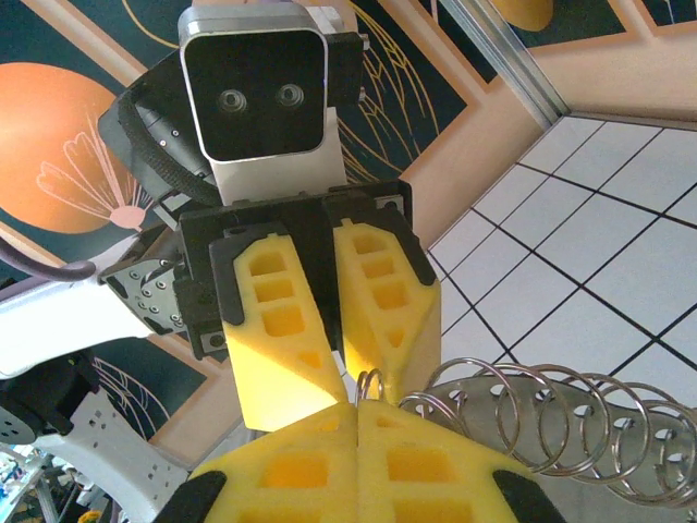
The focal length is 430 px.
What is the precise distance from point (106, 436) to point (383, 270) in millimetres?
454

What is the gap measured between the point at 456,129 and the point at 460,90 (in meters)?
0.060

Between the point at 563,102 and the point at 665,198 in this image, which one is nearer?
the point at 665,198

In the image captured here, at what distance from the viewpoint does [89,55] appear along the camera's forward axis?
62.3cm

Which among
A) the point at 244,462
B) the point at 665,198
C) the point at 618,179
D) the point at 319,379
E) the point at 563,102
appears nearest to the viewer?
the point at 244,462

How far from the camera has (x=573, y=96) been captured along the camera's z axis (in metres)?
0.656

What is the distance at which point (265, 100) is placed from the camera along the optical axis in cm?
13.6

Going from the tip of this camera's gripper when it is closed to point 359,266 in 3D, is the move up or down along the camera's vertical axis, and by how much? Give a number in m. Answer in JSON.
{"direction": "up", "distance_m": 0.034}

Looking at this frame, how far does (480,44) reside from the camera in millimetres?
672

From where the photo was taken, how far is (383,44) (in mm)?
666

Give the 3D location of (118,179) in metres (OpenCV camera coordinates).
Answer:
(-0.374, -0.141, 0.694)

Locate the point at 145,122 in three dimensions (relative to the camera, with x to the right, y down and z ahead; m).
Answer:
(-0.096, -0.068, 0.202)

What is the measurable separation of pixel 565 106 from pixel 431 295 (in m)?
0.717

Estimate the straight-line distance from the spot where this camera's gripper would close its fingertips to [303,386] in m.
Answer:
0.019

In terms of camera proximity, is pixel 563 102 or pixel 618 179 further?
pixel 563 102

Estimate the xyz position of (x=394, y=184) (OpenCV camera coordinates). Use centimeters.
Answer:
(2.0, -3.5, 18.4)

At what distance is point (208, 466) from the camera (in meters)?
0.066

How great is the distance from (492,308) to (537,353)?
0.099 meters

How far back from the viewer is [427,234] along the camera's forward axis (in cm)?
79.3

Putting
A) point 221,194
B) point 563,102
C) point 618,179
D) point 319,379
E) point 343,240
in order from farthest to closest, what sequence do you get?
point 563,102
point 618,179
point 221,194
point 343,240
point 319,379

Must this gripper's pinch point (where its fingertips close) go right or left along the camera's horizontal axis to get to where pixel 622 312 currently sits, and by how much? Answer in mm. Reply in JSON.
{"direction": "right", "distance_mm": 246}

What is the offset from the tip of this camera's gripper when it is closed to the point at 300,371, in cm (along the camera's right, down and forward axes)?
(-1.4, -0.9, 1.3)

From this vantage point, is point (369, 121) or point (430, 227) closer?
point (369, 121)

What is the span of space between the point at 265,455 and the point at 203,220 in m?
0.102

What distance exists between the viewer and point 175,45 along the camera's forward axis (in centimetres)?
63.3

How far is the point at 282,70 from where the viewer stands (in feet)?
0.430

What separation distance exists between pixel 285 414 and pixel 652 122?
593 mm
